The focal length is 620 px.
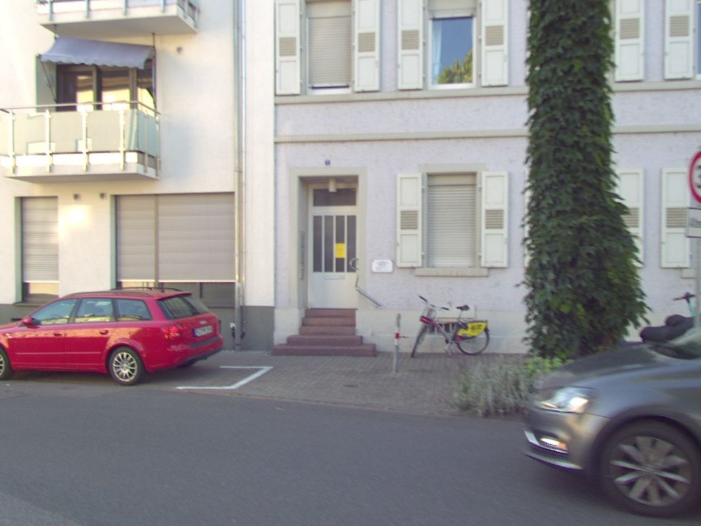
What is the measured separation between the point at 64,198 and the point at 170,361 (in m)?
6.37

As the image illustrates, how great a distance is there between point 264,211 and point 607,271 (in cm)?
775

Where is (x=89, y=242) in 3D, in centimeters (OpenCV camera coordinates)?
(-574, -42, 1389)

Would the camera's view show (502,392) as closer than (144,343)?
Yes

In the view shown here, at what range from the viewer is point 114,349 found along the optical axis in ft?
32.1

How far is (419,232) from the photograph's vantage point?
12.6 metres

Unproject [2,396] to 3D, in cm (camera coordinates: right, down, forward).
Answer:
(-528, 199, 953)

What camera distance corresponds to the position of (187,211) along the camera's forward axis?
1368cm

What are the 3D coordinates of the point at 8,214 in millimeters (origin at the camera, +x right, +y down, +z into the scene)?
(-7713, -1067, 14274)

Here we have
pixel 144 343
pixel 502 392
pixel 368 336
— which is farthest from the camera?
pixel 368 336

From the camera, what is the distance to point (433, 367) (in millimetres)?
11707

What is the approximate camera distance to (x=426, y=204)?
12.7 meters

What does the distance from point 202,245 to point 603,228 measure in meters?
8.87

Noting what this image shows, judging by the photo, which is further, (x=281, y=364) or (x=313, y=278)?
(x=313, y=278)

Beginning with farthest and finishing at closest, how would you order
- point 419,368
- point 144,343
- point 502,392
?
point 419,368
point 144,343
point 502,392

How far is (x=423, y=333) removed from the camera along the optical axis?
1205cm

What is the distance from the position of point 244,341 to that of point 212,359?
2775 millimetres

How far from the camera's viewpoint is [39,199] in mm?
14157

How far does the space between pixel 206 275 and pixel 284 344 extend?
233 cm

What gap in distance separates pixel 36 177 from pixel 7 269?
2.52 metres

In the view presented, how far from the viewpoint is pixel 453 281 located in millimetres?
12474

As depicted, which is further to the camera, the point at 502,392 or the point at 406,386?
the point at 406,386

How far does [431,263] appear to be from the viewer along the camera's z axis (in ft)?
41.8
